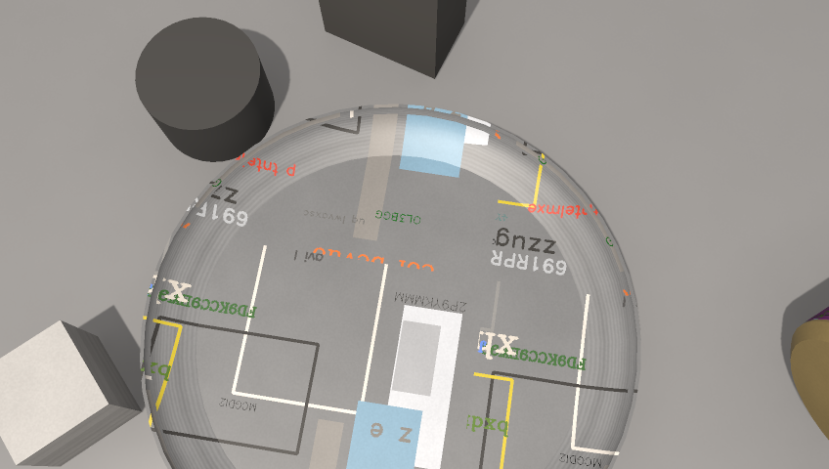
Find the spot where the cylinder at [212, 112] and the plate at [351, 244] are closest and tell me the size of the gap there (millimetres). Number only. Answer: 5
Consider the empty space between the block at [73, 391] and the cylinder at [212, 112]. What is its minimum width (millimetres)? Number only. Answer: 72
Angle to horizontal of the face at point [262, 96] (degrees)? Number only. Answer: 90
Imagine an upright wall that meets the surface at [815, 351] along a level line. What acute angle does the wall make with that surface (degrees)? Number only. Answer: 0
